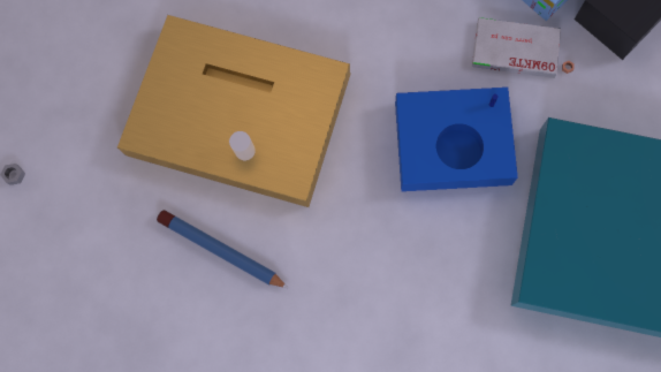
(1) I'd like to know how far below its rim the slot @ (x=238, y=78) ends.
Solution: 1.0 cm
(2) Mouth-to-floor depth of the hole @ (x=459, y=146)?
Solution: 1.9 cm
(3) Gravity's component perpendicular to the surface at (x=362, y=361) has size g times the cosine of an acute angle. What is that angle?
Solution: 0°
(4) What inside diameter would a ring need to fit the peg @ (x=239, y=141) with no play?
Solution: 1.7 cm
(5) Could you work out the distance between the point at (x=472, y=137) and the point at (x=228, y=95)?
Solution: 21.4 cm
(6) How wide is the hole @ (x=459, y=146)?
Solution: 4.0 cm
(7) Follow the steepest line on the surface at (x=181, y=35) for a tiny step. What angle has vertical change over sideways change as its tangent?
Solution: 0°
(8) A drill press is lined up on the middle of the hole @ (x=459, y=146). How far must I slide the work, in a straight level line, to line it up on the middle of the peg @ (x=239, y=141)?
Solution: 18.1 cm
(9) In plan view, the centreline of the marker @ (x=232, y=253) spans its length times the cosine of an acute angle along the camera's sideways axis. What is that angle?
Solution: 30°
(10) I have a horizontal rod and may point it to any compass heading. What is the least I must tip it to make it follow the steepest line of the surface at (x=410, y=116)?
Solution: 0°
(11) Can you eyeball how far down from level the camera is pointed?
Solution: 76°
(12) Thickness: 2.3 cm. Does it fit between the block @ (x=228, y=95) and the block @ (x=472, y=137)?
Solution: Yes
